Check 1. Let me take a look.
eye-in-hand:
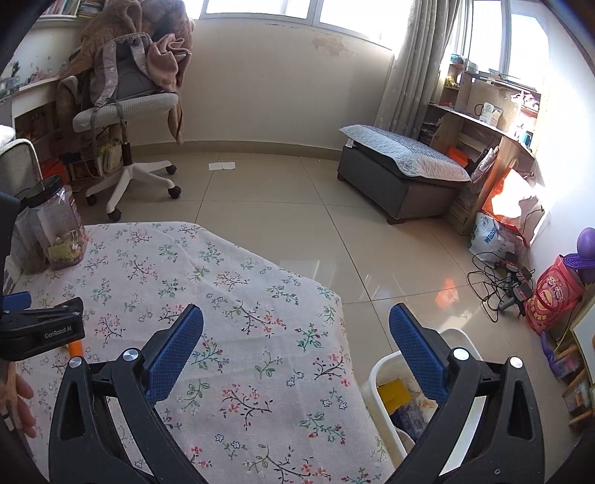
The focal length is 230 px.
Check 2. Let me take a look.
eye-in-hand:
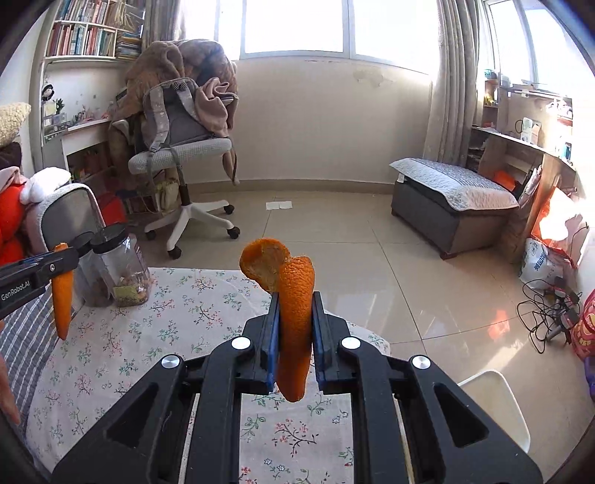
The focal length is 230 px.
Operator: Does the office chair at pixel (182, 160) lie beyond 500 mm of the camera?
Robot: yes
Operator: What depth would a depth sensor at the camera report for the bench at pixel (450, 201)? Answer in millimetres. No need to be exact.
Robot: 801
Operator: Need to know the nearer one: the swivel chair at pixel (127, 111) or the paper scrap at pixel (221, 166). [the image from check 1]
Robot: swivel chair
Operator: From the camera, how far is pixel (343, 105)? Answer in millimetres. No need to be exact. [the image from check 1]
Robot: 1484
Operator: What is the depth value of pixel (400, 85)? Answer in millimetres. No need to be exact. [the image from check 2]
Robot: 1280
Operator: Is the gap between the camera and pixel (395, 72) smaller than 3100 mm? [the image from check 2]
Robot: yes
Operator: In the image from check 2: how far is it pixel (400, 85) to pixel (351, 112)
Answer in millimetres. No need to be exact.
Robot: 471
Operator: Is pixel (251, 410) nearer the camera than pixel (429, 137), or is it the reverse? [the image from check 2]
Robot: pixel (251, 410)
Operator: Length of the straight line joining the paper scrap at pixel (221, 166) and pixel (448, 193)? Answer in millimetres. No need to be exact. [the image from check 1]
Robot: 1382
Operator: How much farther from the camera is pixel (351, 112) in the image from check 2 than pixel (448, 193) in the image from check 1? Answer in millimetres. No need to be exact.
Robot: 333
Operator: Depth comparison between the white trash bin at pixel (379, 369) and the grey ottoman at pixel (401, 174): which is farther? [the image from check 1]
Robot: grey ottoman
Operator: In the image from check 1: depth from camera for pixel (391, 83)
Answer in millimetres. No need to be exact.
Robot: 1183
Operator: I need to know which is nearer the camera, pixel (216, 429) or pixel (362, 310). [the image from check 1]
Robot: pixel (216, 429)
